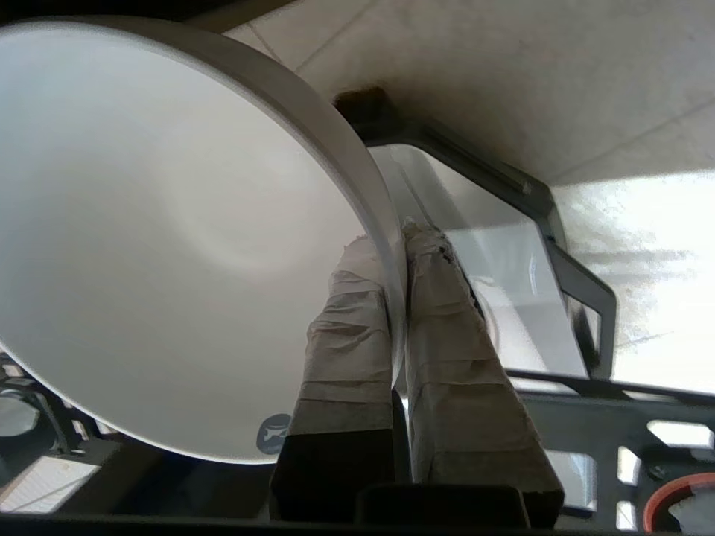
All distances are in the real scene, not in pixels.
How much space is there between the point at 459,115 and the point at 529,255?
26.7cm

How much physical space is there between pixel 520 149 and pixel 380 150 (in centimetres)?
28.5

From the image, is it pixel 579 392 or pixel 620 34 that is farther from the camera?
pixel 620 34

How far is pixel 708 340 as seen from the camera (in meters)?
0.722

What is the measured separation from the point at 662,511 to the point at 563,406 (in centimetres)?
8.2

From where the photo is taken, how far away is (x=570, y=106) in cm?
61.5

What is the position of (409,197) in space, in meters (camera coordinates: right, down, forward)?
(0.053, -0.072, 0.492)

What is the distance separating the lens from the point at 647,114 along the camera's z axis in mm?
590

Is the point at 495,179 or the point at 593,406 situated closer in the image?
the point at 593,406

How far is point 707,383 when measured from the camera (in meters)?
0.765

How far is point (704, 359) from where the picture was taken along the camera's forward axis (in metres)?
0.741

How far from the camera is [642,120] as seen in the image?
23.45 inches

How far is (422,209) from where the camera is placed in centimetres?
49.5

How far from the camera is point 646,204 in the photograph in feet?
2.125

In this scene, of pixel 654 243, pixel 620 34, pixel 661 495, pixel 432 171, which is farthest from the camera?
pixel 654 243

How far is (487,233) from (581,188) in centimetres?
26.7

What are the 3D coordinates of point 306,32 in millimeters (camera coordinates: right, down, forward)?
(-73, -333, 674)
